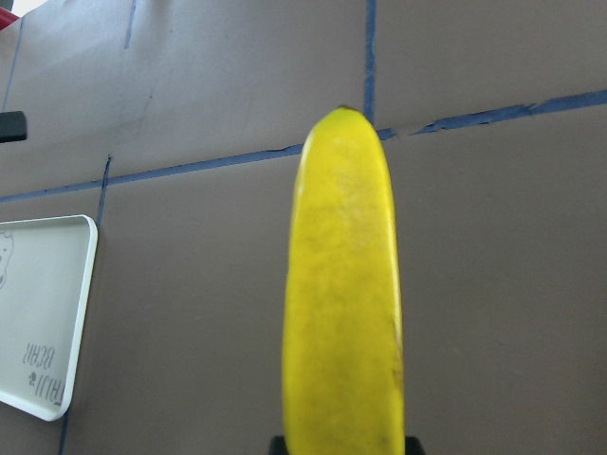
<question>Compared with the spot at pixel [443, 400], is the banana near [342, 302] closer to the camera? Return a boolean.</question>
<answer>True</answer>
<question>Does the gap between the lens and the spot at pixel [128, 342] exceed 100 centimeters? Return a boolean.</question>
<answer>False</answer>
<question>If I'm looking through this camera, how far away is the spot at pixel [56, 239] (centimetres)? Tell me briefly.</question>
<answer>I'd estimate 64.3 centimeters.</answer>
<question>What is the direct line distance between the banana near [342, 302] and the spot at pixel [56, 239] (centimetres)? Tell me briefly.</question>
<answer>Looks like 64.2 centimeters.</answer>
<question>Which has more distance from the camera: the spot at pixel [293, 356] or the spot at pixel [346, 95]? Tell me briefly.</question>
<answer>the spot at pixel [346, 95]</answer>
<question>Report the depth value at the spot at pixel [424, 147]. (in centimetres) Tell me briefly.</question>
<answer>That's 35.5 centimeters.</answer>
